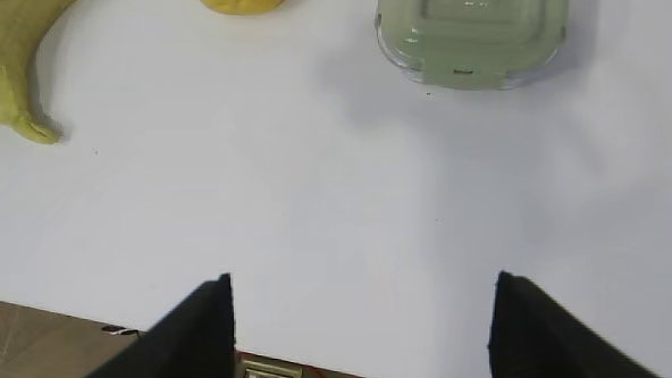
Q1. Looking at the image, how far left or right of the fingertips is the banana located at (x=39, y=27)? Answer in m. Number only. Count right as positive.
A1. -0.221

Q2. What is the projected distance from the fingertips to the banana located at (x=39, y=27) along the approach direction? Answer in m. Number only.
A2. 0.318

